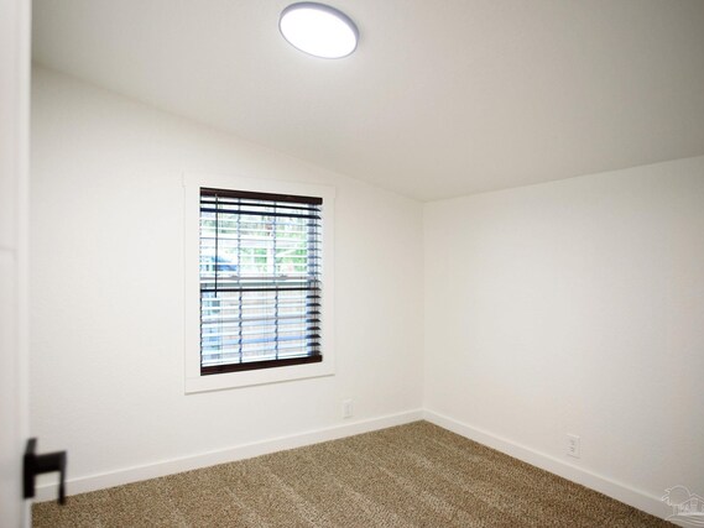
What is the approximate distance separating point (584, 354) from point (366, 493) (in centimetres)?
153

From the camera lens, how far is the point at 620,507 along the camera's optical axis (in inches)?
96.8

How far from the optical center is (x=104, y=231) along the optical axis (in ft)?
8.50

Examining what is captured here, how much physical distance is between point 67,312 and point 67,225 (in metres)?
0.49

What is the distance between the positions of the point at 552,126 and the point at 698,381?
1.44 meters

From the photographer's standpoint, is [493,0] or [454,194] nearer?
[493,0]

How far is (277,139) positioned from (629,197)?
6.96 feet

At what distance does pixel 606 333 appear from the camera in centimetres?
263

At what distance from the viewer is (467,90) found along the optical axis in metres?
2.05

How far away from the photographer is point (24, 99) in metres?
0.55

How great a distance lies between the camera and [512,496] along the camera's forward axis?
2.57 meters

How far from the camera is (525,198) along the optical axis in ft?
10.2

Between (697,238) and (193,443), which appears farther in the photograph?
(193,443)

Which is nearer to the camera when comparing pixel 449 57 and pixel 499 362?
pixel 449 57

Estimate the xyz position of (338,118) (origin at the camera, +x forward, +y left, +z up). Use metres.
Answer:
(2.54, 0.08, 0.82)

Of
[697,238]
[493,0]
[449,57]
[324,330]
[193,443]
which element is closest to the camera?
[493,0]

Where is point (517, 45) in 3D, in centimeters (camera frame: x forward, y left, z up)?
(169, -61, 81)

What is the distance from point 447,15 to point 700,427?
2258 mm

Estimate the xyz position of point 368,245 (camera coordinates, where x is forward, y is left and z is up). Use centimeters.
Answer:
(361, -13, 15)

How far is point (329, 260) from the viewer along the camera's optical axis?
3.39 meters

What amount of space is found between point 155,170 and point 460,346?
8.42 ft

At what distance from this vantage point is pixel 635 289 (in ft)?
8.22

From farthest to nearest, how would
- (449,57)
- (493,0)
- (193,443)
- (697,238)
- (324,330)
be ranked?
(324,330) → (193,443) → (697,238) → (449,57) → (493,0)
